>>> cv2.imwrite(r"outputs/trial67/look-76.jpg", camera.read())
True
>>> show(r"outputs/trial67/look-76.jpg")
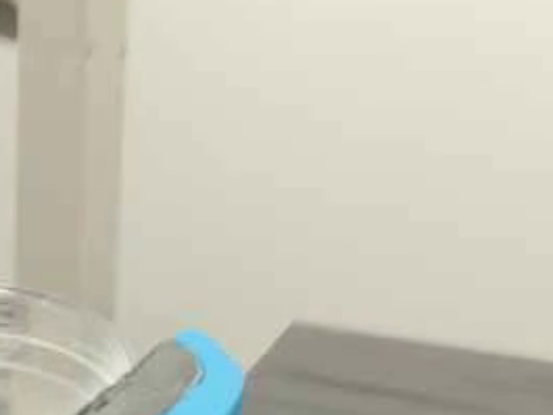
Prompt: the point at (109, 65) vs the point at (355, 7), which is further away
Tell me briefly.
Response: The farther one is the point at (355, 7).

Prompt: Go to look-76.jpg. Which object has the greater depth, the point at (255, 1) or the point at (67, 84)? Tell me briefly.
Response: My answer is the point at (255, 1).

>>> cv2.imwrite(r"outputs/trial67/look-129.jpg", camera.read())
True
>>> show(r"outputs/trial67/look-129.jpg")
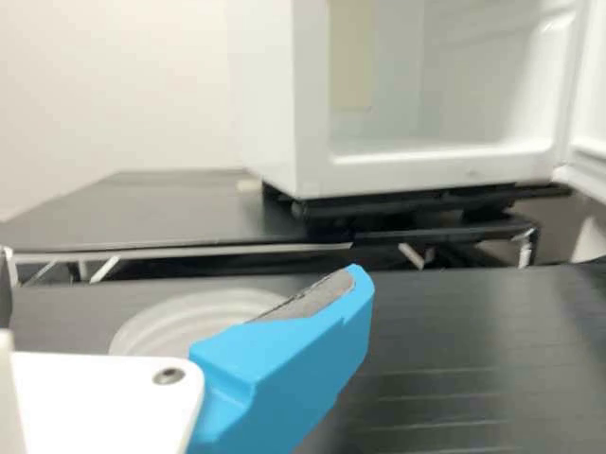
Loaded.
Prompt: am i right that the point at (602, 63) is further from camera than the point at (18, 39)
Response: No

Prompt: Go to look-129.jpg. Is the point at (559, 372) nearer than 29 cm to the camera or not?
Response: Yes

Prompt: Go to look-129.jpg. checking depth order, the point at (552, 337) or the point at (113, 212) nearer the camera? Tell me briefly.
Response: The point at (552, 337) is nearer.

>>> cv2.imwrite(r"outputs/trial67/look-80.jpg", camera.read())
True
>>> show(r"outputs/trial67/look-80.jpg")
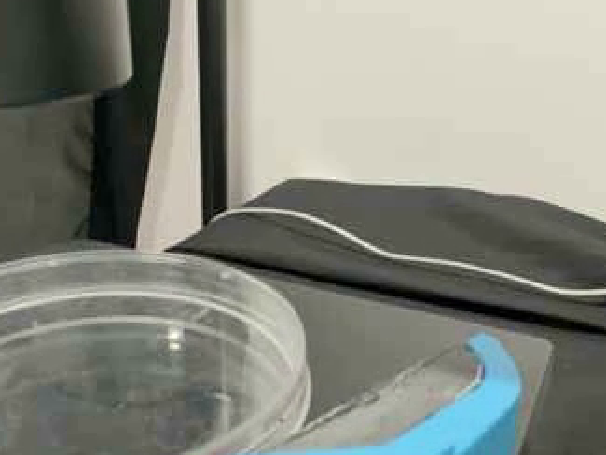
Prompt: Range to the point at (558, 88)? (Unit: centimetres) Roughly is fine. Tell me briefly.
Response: Depth: 80 cm.

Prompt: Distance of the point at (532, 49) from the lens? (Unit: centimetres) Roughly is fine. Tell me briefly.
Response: It's 80 cm away.

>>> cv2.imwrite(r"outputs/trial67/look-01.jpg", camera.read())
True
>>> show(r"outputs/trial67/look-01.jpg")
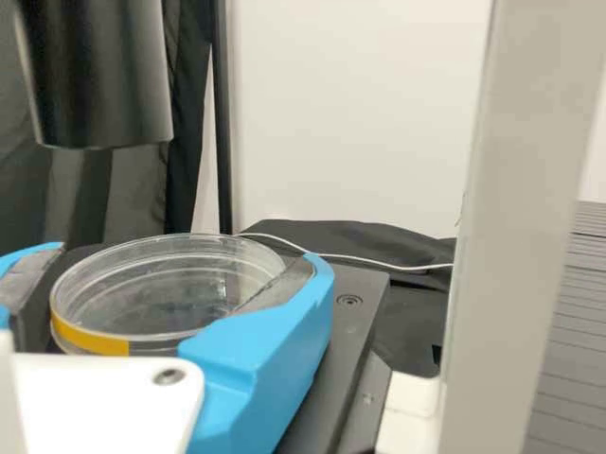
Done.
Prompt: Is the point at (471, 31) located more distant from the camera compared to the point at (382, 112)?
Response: No

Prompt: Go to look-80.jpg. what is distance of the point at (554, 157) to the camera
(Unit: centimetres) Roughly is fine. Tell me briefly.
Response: 82 cm, roughly.

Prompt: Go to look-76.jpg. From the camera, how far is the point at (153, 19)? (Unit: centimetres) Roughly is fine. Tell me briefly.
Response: I'd estimate 97 cm.

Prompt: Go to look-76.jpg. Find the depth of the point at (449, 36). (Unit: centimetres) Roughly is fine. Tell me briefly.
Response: About 91 cm.

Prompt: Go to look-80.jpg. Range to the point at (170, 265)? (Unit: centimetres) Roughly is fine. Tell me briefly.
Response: 21 cm from the camera.

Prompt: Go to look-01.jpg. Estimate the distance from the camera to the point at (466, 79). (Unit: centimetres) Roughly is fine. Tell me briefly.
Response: Estimated at 73 cm.

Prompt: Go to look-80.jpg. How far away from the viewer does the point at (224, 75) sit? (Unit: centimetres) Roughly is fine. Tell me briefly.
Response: 98 cm.

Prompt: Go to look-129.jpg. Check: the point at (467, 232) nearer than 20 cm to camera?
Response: No

